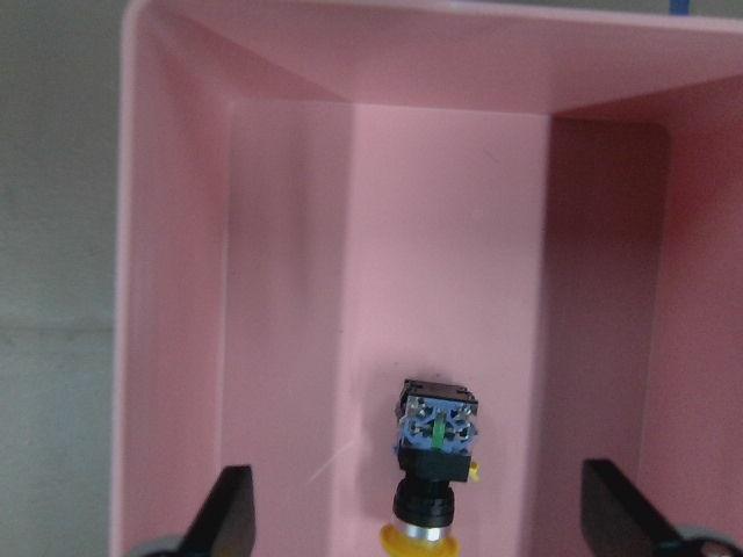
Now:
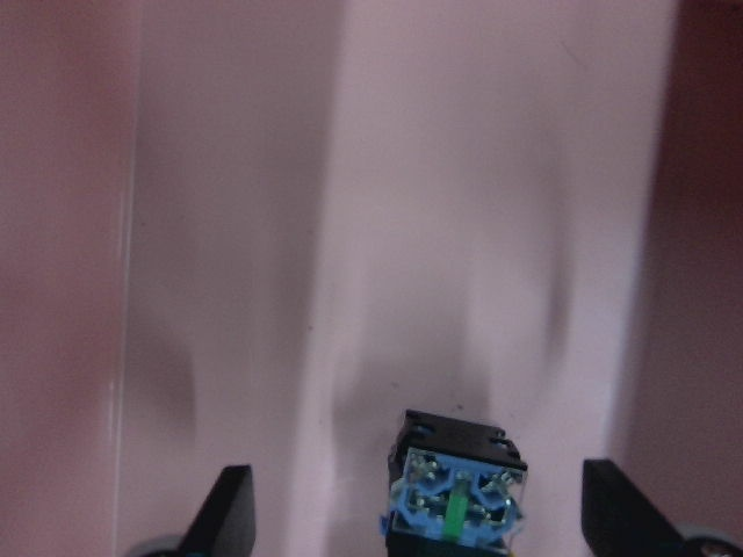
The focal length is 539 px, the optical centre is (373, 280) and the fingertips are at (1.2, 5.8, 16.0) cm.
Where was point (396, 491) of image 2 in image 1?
[402, 422]
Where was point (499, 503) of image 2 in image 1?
[463, 426]
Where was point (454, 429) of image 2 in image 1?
[435, 386]
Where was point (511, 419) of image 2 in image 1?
[469, 381]
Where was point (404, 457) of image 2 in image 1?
[405, 404]
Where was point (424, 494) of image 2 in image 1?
[419, 425]
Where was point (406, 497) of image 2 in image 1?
[409, 426]
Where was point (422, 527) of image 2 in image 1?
[419, 443]
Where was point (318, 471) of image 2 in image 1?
[351, 422]
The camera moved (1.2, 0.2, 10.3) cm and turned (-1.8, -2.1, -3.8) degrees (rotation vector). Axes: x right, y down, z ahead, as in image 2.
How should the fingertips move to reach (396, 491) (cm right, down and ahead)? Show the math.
Match in image 1: (402, 422)
Lens distortion: small
Without the rotation = (402, 422) rotated by (1.8, 2.1, 3.8) degrees = (413, 407)
Disparity in y = 407 - 491 = -84 px
Pixels from centre = 407 - 280 = 127 px
Depth = (focal length · move down - pixels from centre · move ahead) / disparity = (539 · 0.2 - 127 · 10.3) / (-84) = (107.8 - 1308.1) / (-84) = -1200.3 / (-84) = 14.3 cm
Right of the camera = (x - centre x) · depth / focal length = (396 - 373) · 14.3 / 539 = 0.6 cm
Down from the camera = (y - centre y) · depth / focal length = (491 - 280) · 14.3 / 539 = 5.6 cm
Offset = (right, down, depth) - fingertips = (0.6, 5.6, 14.3) - (1.2, 5.8, 16.0) = (-0.6, -0.2, -1.7) cm
Would closing now pinch that exact spot? yes
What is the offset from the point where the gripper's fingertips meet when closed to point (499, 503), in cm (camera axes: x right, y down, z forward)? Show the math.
Match in image 1: (463, 426)
Lens distortion: small
Without the rotation = (463, 426) rotated by (1.8, 2.1, 3.8) degrees = (473, 415)
Disparity in y = 415 - 503 = -88 px
Pixels from centre = 415 - 280 = 135 px
Depth = (focal length · move down - pixels from centre · move ahead) / disparity = (539 · 0.2 - 135 · 10.3) / (-88) = (107.8 - 1390.5) / (-88) = -1282.7 / (-88) = 14.6 cm
Right of the camera = (x - centre x) · depth / focal length = (499 - 373) · 14.6 / 539 = 3.4 cm
Down from the camera = (y - centre y) · depth / focal length = (503 - 280) · 14.6 / 539 = 6.0 cm
Offset = (right, down, depth) - fingertips = (3.4, 6.0, 14.6) - (1.2, 5.8, 16.0) = (2.2, 0.2, -1.4) cm
Would closing now pinch that exact spot? maybe
